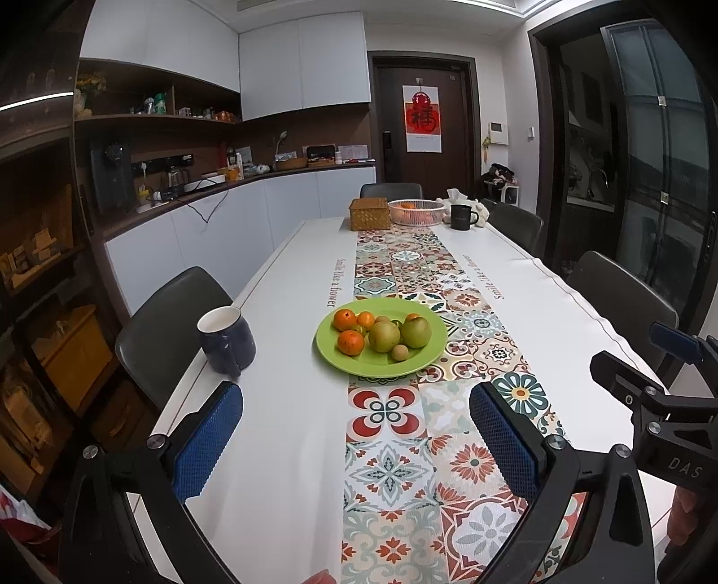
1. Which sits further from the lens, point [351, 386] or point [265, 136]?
point [265, 136]
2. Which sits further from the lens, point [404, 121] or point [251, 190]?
point [404, 121]
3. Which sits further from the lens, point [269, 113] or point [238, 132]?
point [238, 132]
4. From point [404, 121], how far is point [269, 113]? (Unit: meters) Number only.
1.21
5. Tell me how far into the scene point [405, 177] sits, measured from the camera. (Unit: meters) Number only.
2.37
